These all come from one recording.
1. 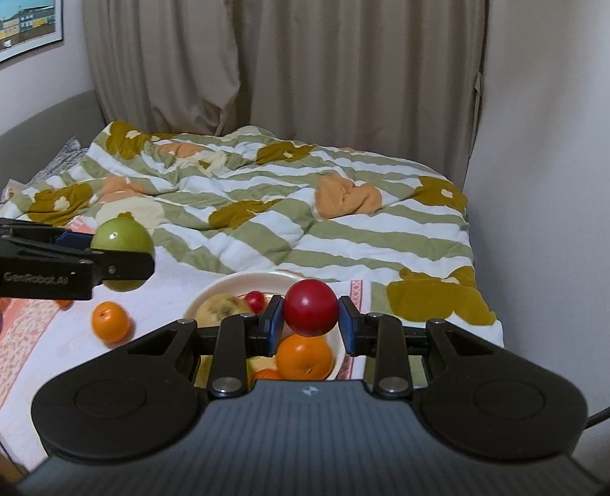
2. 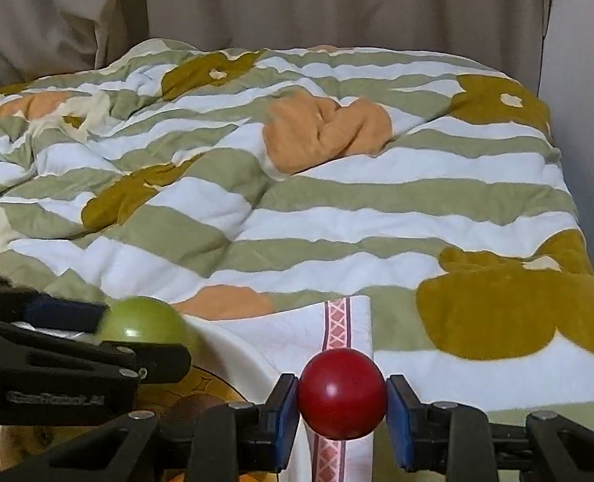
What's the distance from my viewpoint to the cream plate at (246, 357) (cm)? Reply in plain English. I'd estimate 24.0 cm.
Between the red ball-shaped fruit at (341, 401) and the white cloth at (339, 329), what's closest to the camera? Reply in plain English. That would be the red ball-shaped fruit.
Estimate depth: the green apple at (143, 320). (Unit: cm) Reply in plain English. Depth: 21.3 cm.
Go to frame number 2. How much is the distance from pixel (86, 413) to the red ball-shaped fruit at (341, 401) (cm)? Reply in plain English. Best guess: 8.5 cm.
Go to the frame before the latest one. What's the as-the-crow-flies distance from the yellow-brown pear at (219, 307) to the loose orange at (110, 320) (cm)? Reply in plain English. I'd say 16.1 cm.
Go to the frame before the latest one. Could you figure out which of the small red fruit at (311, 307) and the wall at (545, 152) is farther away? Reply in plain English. The wall sits farther back.
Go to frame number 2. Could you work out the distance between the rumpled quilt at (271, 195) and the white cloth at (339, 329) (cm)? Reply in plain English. roughly 43.1 cm
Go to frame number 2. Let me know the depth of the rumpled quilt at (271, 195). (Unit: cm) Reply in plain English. About 69.8 cm from the camera.
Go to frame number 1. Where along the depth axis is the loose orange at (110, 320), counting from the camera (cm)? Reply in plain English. It's 28.6 cm away.
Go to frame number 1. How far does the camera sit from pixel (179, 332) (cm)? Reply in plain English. Around 8.3 cm.
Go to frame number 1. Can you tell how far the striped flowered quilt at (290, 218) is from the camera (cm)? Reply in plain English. The depth is 77.7 cm.
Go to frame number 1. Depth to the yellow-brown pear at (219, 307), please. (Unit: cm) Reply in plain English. Looks like 29.0 cm.
